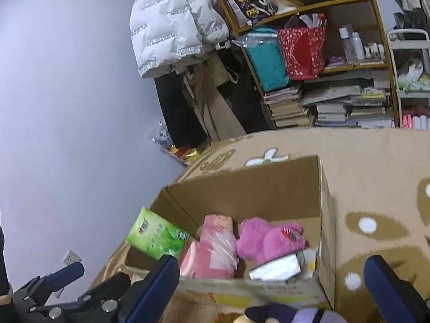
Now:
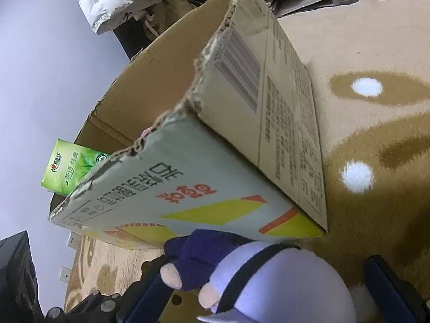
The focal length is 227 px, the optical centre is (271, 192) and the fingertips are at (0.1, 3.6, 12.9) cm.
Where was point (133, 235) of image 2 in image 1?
[213, 297]
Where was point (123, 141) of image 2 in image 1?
[186, 217]
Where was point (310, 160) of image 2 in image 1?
[330, 270]
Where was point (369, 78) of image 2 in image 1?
[370, 218]
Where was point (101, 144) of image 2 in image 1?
[168, 214]
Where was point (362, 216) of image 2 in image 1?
[352, 302]
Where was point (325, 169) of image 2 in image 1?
[336, 275]
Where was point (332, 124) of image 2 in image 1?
[343, 247]
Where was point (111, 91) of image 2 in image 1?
[190, 181]
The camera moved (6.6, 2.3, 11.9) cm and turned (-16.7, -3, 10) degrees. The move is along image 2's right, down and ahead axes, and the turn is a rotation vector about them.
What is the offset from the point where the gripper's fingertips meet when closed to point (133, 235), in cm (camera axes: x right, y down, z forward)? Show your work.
In image 1: (213, 297)
Lens distortion: too large to triangulate
Estimated depth ≈ 14.1 cm
Right of the camera ≈ -10.1 cm
Down from the camera ≈ 3.1 cm
Offset = (right, down, depth) - fingertips = (-10.1, 3.1, 14.1) - (0.1, 3.6, 12.9) = (-10.2, -0.5, 1.2) cm
Between the fingers? no
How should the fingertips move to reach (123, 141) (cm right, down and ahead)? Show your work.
In image 1: (186, 217)
Lens distortion: too large to triangulate
Estimated depth ≈ 24.6 cm
Right of the camera ≈ -19.4 cm
Down from the camera ≈ -6.7 cm
Offset = (right, down, depth) - fingertips = (-19.4, -6.7, 24.6) - (0.1, 3.6, 12.9) = (-19.5, -10.3, 11.7) cm
Between the fingers? no
